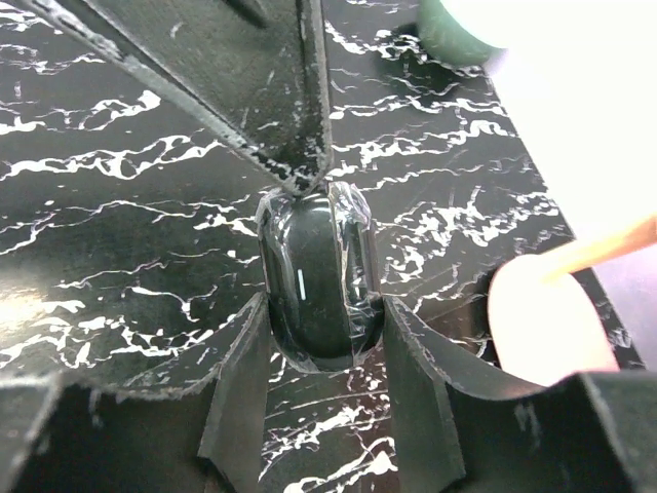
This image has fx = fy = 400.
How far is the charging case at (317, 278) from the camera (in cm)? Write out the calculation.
Physical size ~ 3.7 cm
Opposite edges: (266, 286), (376, 270)
Apparent size = sqrt((376 - 266)**2 + (286 - 270)**2) = 111 px
Depth = focal length * physical size / apparent size = 400 * 3.7 / 111 = 13.3 cm
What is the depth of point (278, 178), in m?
0.089
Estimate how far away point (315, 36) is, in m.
0.075
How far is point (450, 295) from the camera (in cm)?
42.9
